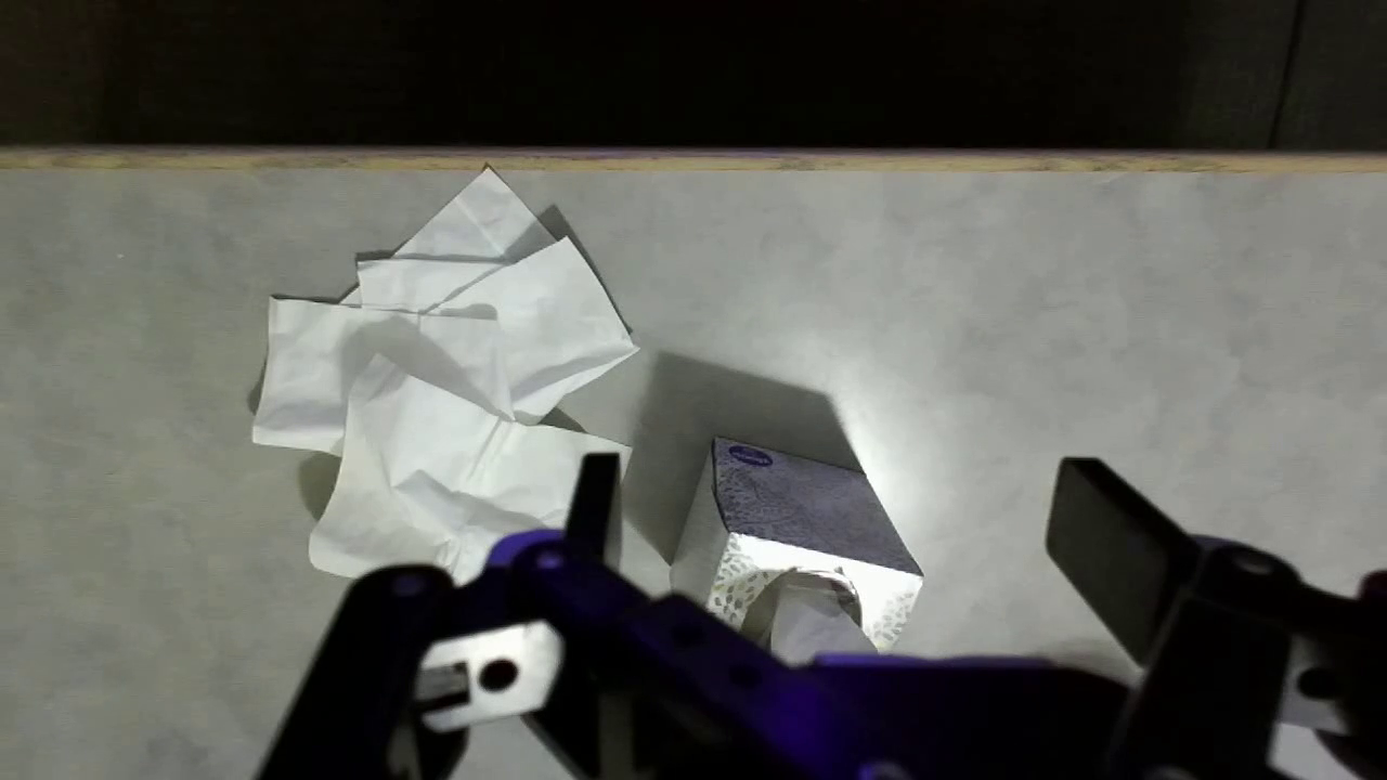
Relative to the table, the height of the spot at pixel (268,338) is 0.0cm.
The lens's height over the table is 50.5cm.
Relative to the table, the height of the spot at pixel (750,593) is 13.9cm.
